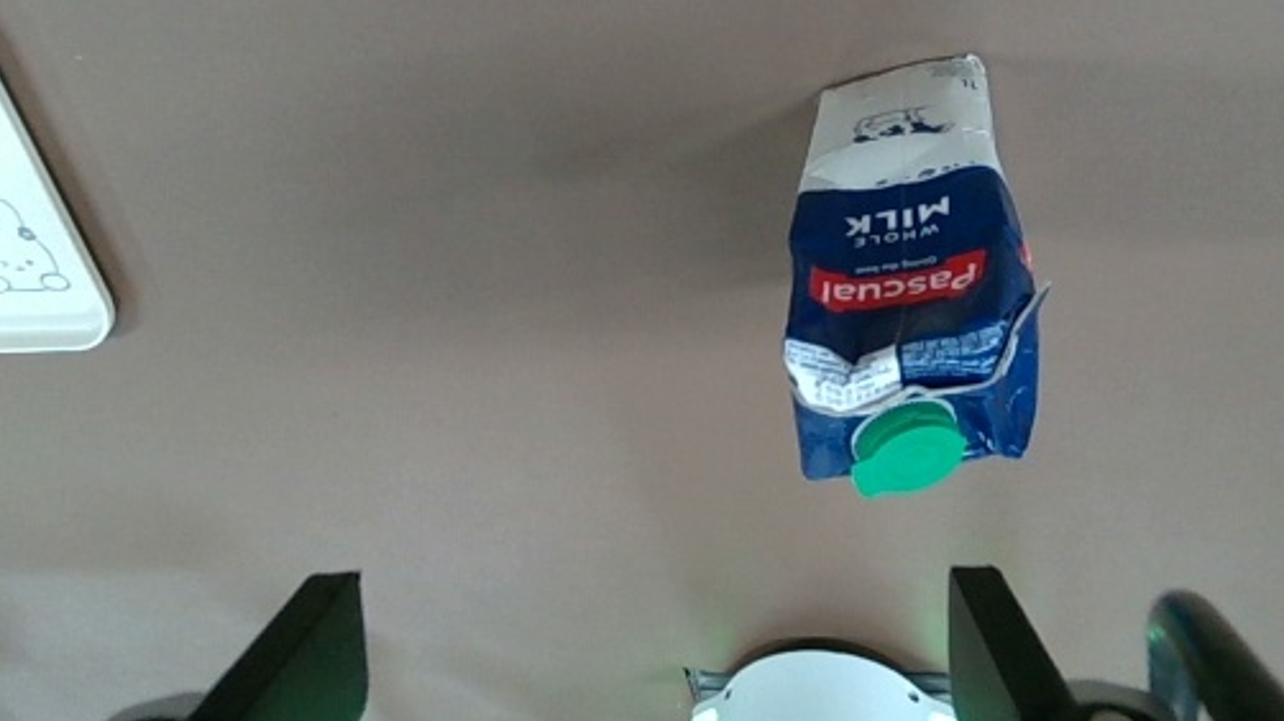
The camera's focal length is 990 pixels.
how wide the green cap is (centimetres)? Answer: About 3.3 centimeters
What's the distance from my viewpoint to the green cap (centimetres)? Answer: About 28.9 centimeters
